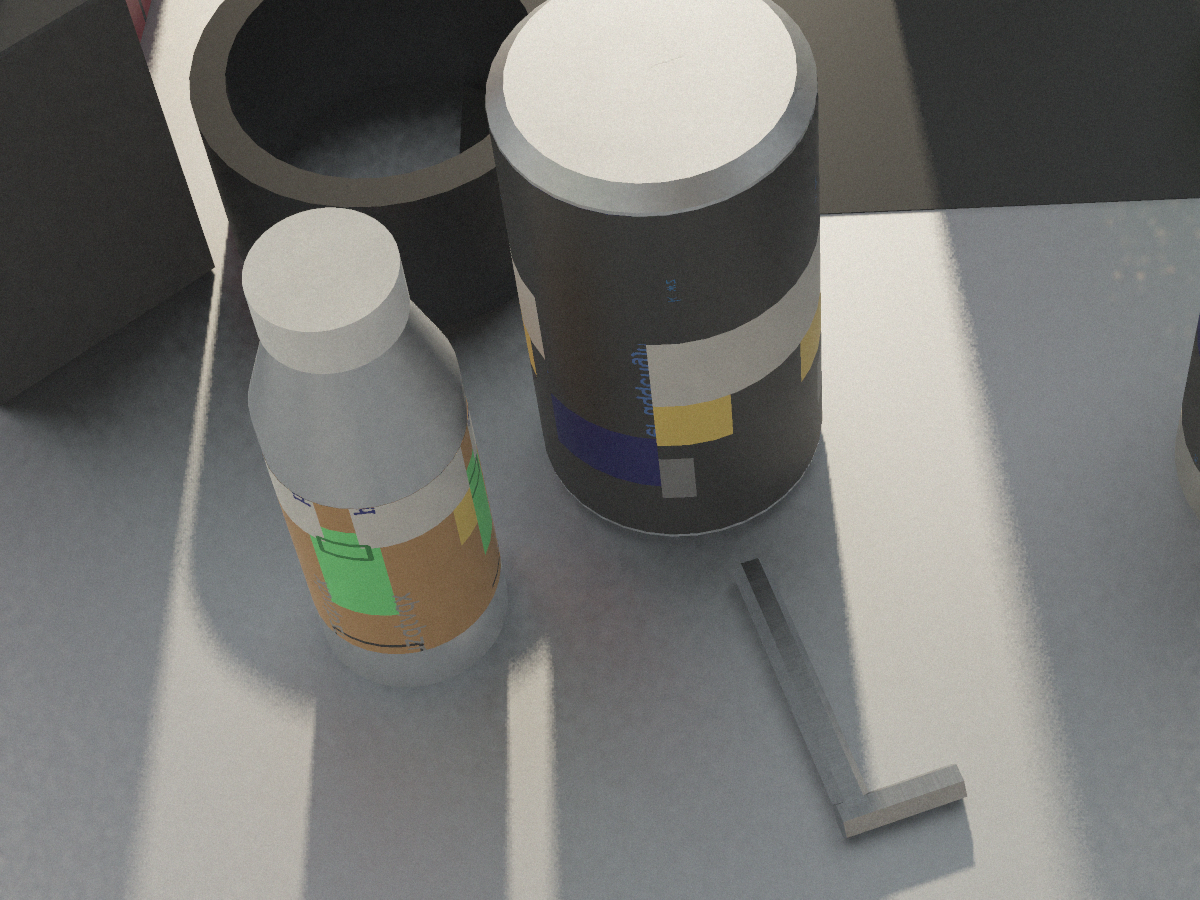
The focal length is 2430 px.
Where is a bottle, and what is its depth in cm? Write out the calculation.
Position in the image: (371, 451)
Endpoints: (268, 470), (471, 423)
Size in pixels = sqrt((471 - 268)^2 + (470 - 423)^2) = 208 px
Physical size: about 4.2 cm
Depth = focal length * physical size / size in pixels = 2430 * 4.2 / 208 = 49.1 cm
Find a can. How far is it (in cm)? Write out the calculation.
Position in the image: (666, 251)
Endpoints: (514, 269), (819, 265)
Size in pixels = sqrt((819 - 514)^2 + (269 - 265)^2) = 305 px
Physical size: about 6.4 cm
Depth = focal length * physical size / size in pixels = 2430 * 6.4 / 305 = 51.0 cm
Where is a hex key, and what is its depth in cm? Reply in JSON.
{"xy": [824, 725], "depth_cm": 52.1}
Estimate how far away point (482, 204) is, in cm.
57.1
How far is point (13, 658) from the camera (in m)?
0.556
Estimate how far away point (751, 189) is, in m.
0.465
